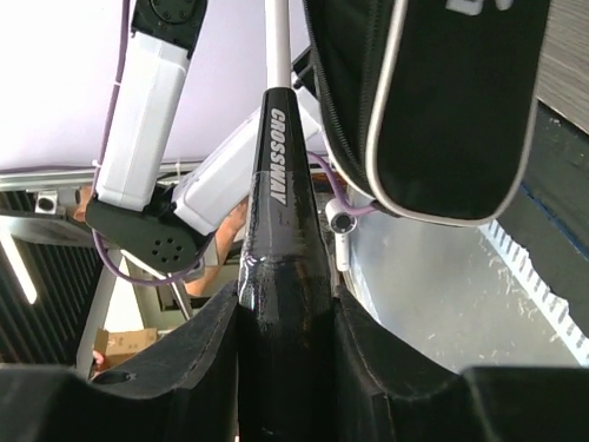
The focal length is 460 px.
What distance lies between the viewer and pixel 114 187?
1.575 feet

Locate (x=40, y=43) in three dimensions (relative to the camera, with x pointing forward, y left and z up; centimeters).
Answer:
(71.3, 39.1, 27.4)

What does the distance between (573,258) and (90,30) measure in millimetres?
721

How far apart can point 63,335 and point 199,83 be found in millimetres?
4420

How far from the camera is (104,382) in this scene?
69 millimetres

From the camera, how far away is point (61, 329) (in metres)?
4.44

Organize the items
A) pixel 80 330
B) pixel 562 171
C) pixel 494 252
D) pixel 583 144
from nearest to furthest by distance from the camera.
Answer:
pixel 583 144
pixel 562 171
pixel 494 252
pixel 80 330

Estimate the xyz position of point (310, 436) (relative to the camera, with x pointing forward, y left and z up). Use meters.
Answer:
(0.109, -0.004, -0.052)

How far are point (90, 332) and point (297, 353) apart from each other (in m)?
5.17

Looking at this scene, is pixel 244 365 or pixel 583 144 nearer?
pixel 244 365

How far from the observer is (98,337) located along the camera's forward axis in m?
4.68

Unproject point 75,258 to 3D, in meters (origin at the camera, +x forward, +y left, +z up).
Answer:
(4.665, 2.224, -0.385)

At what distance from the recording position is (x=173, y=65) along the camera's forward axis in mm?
438

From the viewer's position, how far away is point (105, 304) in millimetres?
4929

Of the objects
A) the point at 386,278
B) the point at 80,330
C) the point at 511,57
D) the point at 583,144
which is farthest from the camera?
the point at 80,330

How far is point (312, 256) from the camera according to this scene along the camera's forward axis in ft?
0.40

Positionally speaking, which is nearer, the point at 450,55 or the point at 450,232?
the point at 450,55

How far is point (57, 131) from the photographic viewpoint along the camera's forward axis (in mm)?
795

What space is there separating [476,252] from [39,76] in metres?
0.71

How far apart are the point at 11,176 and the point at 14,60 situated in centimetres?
20.7

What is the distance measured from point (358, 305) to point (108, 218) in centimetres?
42.4

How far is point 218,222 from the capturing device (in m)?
0.51

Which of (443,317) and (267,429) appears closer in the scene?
(267,429)
